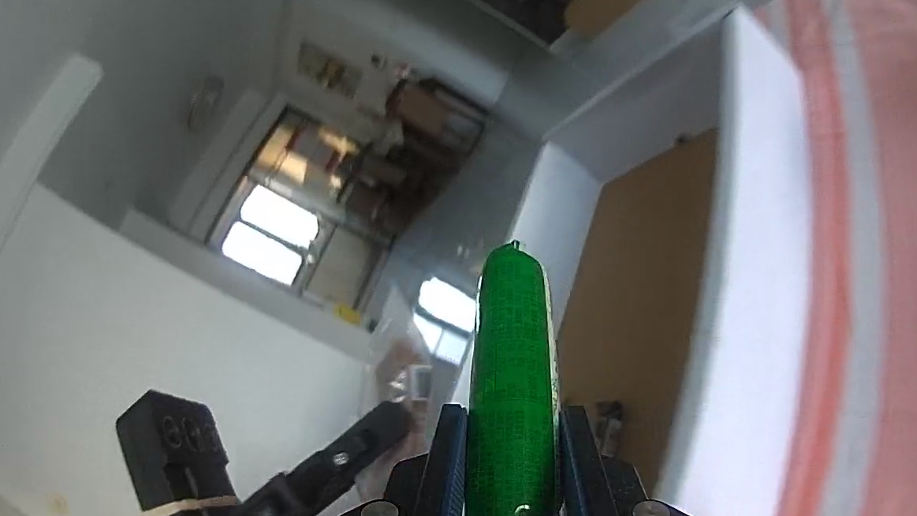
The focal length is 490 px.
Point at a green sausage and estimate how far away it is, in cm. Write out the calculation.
Pixel: (514, 404)
Endpoints: (468, 410), (560, 410)
Size in pixels = 560 - 468 = 92 px
True size ~ 2.2 cm
Distance from the camera = focal length * true size / size in pixels = 490 * 2.2 / 92 = 11.7 cm
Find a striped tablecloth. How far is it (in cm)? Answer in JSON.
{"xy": [908, 404], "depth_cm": 19.0}
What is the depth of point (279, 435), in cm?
195.9
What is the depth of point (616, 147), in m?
0.54
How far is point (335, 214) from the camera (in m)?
5.07
